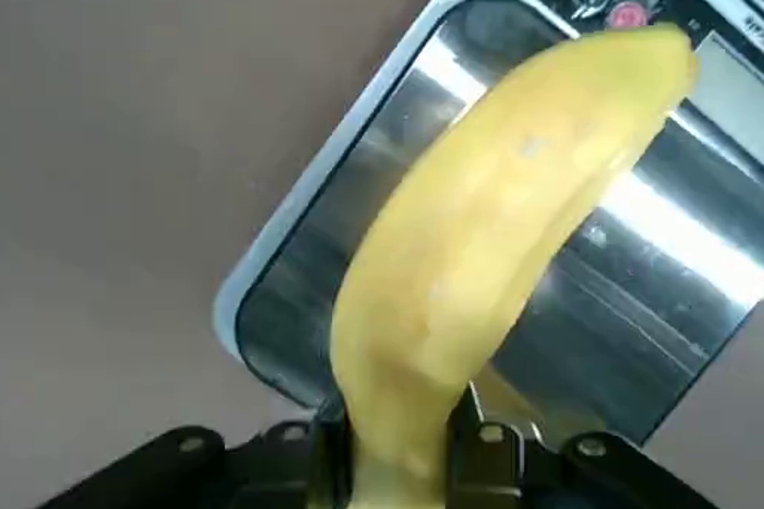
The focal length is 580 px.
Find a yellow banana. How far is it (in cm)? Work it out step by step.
Pixel: (486, 267)
Endpoints: (355, 476), (597, 35)
Size in pixels = sqrt((597 - 355)^2 + (476 - 35)^2) = 503 px
Actual size ≈ 11.4 cm
Depth = focal length * actual size / size in pixels = 580 * 11.4 / 503 = 13.1 cm
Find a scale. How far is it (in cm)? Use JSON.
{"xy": [736, 104], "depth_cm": 18.2}
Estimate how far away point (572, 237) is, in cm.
18.9
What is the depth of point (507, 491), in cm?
8.5
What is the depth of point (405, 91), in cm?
17.7
